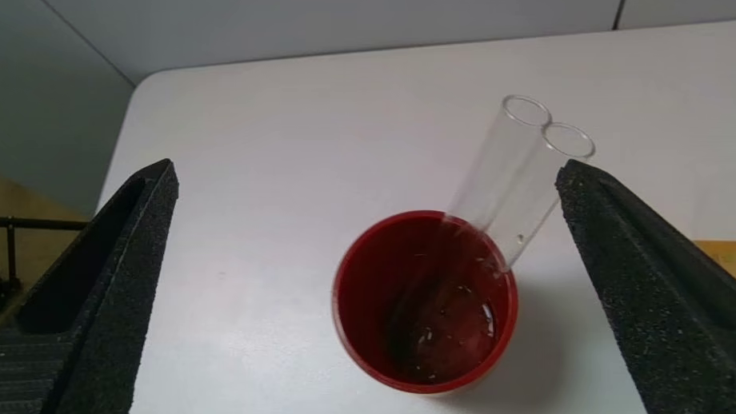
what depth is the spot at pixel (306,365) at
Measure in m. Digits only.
0.328
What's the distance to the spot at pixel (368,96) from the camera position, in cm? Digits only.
39.9
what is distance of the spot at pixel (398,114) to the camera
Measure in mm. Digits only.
387
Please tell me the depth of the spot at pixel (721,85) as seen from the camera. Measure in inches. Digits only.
13.6
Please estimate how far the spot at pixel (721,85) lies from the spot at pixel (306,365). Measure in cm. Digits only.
32.0
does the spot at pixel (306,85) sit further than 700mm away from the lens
No.
